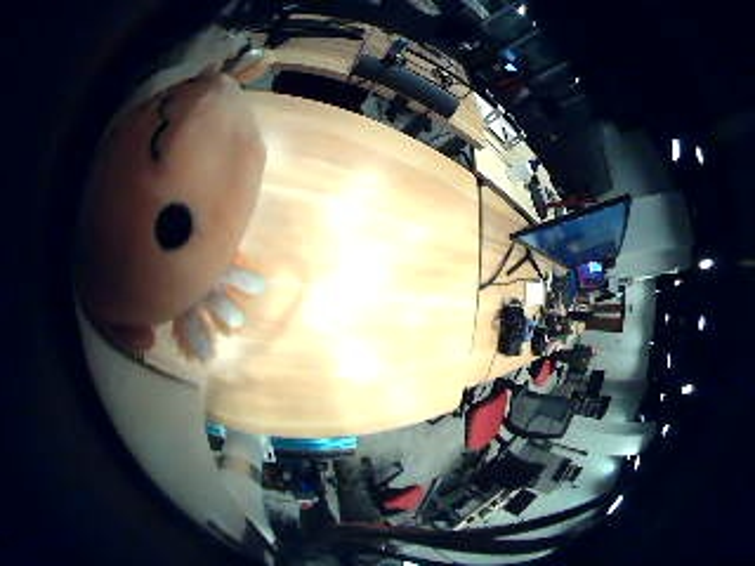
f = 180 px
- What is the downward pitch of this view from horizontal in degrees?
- about 68 degrees
